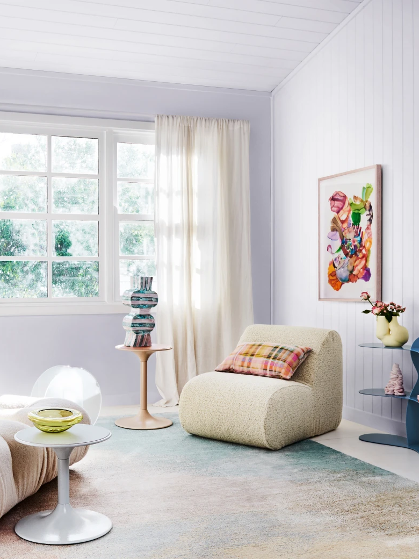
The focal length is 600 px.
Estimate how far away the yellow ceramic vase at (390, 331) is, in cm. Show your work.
Endpoints: (376, 332), (408, 332)
Physical size ≈ 19.4 cm
Size in pixels = 408 - 376 = 32 px
Depth = focal length × physical size / size in pixels = 600 × 19.4 / 32 = 363.8 cm
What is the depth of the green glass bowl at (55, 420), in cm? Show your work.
Endpoints: (28, 418), (82, 418)
Physical size ≈ 20.7 cm
Size in pixels = 82 - 28 = 54 px
Depth = focal length × physical size / size in pixels = 600 × 20.7 / 54 = 230.0 cm
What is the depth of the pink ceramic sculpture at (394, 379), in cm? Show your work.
Endpoints: (394, 363), (398, 395)
Physical size ≈ 19.8 cm
Size in pixels = √((398 - 394)² + (395 - 363)²) = 32 px
Depth = focal length × physical size / size in pixels = 600 × 19.8 / 32 = 371.2 cm
